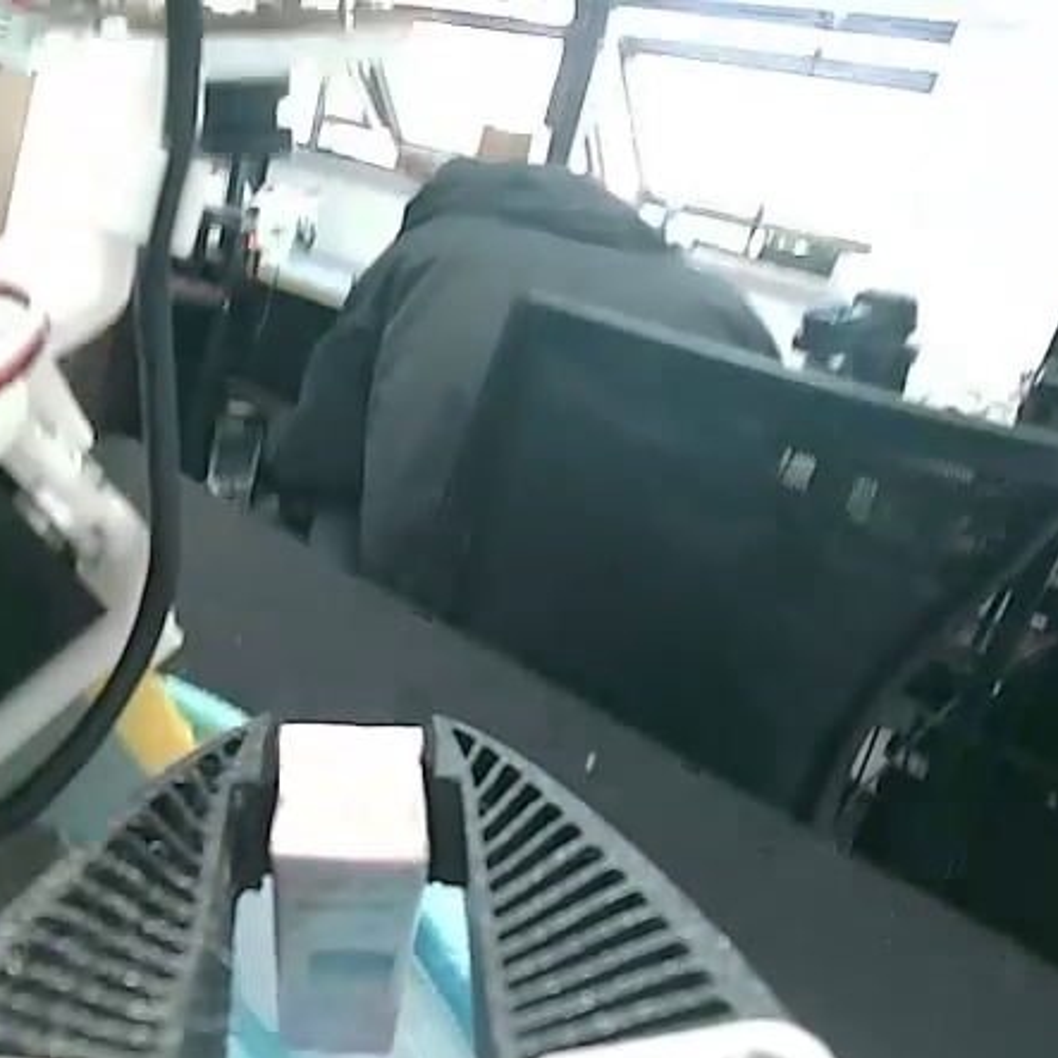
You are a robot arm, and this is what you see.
Question: Determine whether the small white eraser block is narrower than 0.029 m. (yes/no)
Answer: Yes

Question: Where along the depth axis is the small white eraser block, counting from the camera (m)?
Answer: 0.121 m

